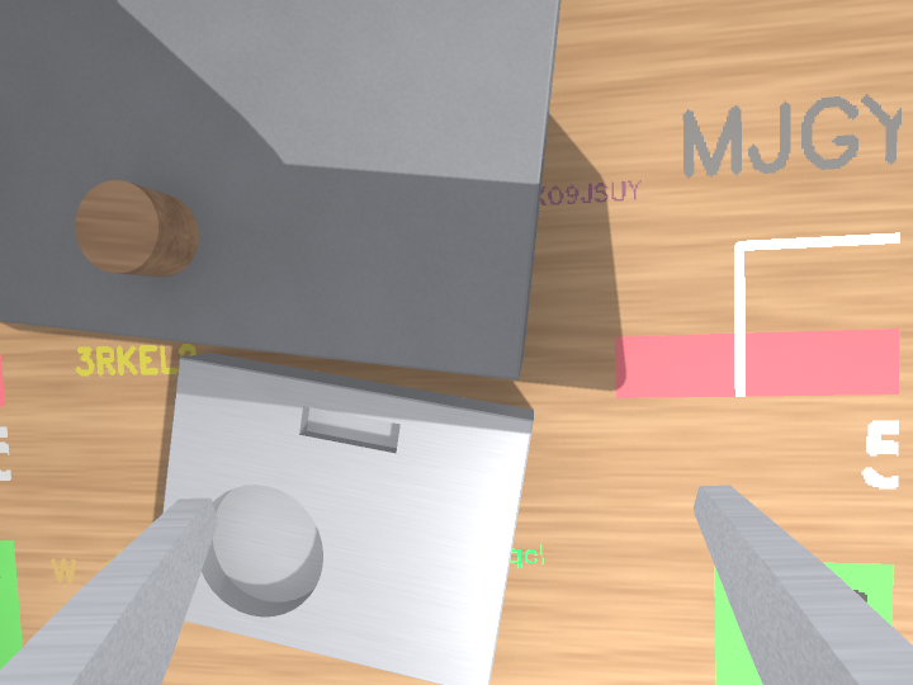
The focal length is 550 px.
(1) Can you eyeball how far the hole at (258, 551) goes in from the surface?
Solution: about 0.3 inches
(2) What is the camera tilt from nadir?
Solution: about 9 degrees
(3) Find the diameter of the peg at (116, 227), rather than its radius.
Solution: about 0.7 inches
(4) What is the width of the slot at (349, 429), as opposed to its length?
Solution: about 0.3 inches
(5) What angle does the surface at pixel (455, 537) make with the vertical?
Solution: about 90 degrees
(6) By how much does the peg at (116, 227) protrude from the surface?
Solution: about 0.5 inches
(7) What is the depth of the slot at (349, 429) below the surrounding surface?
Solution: about 0.2 inches
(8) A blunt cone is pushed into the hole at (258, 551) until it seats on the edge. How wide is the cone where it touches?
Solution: about 1.6 inches
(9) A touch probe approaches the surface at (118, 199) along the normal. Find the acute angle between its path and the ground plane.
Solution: about 90 degrees
